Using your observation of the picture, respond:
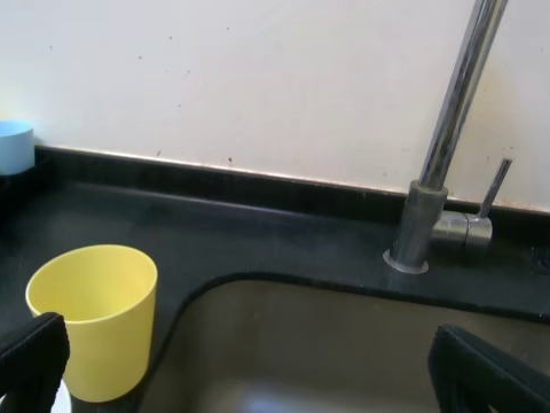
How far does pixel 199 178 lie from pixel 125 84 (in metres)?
0.15

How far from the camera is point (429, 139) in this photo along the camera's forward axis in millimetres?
466

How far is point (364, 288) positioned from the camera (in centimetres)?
38.3

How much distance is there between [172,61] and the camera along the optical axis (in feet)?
1.48

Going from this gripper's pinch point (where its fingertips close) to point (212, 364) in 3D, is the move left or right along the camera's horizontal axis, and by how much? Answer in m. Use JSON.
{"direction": "left", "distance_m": 0.043}

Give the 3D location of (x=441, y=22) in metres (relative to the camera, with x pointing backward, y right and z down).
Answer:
(-0.410, 0.177, -0.196)

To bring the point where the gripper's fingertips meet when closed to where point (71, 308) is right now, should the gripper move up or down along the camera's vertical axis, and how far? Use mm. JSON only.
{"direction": "down", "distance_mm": 39}

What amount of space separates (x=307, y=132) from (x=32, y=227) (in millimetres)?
346

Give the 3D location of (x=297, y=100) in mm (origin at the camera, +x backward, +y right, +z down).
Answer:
(-458, 26, -128)

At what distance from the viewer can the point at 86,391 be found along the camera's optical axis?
0.23 meters

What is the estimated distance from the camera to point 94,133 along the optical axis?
501 mm

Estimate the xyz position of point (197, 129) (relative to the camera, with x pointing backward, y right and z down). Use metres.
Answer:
(-0.485, -0.101, -0.101)

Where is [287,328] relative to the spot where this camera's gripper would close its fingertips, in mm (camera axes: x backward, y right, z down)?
(-229, 16, 75)

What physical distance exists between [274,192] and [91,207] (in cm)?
23.9

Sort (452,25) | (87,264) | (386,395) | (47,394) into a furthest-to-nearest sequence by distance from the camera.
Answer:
(452,25) > (386,395) > (87,264) > (47,394)

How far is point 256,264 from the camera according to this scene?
0.40m

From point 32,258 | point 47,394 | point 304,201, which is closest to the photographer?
point 47,394

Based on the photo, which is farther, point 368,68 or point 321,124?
point 321,124

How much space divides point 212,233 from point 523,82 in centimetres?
39.0

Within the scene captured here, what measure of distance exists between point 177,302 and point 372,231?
0.883ft

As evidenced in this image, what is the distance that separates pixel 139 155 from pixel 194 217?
0.12 meters

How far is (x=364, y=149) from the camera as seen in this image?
478 millimetres

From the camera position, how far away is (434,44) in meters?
0.42

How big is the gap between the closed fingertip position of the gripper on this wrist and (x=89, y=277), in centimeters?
20.4

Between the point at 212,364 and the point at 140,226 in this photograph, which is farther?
the point at 140,226

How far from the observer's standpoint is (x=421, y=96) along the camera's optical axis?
445 mm

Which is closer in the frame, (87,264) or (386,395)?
(87,264)
